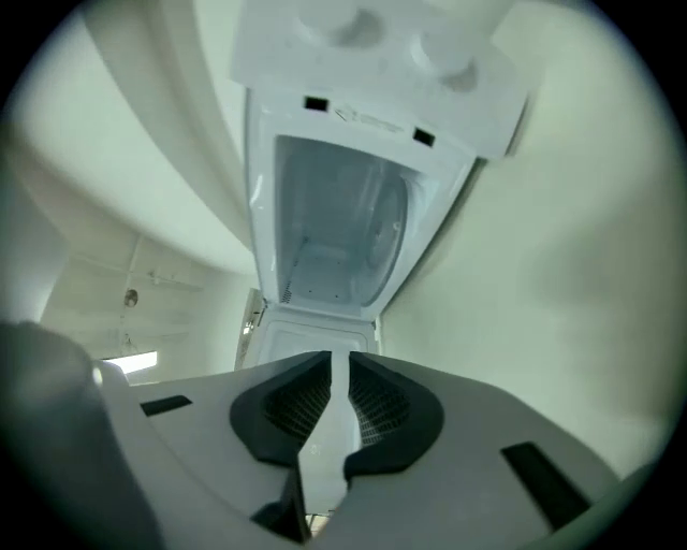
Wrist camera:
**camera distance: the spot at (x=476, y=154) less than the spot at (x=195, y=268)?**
Yes

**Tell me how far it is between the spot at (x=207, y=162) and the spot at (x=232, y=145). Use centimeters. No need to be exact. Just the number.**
16

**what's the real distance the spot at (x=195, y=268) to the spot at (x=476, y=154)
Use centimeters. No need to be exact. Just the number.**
345

